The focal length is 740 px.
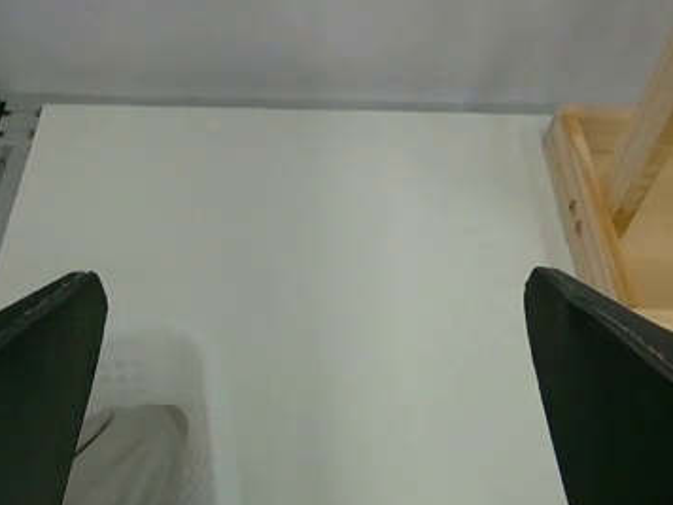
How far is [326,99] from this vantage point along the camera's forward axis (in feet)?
2.46

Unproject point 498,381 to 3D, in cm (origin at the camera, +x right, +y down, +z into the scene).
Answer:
(11.9, 9.5, 56.2)

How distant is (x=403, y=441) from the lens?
1.734ft

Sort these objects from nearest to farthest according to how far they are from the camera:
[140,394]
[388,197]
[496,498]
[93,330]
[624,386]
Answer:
[624,386] → [93,330] → [140,394] → [496,498] → [388,197]

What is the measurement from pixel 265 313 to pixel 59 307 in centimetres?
45.9

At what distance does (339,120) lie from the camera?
71.9 centimetres

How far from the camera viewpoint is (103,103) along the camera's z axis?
0.73 metres

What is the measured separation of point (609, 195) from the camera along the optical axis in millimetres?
599

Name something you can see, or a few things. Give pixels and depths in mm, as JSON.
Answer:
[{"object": "white bin", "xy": [193, 364], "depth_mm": 443}]

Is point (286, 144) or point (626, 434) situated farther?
point (286, 144)

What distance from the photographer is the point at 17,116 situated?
71.4 centimetres

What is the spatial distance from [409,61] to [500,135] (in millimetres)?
115

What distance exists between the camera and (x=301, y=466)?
513mm

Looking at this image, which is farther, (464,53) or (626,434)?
(464,53)

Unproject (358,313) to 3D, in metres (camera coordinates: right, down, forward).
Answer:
(0.017, 0.047, 0.588)

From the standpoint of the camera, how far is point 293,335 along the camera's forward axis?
22.53 inches

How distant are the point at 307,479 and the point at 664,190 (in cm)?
42.4

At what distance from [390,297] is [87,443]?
0.27 m
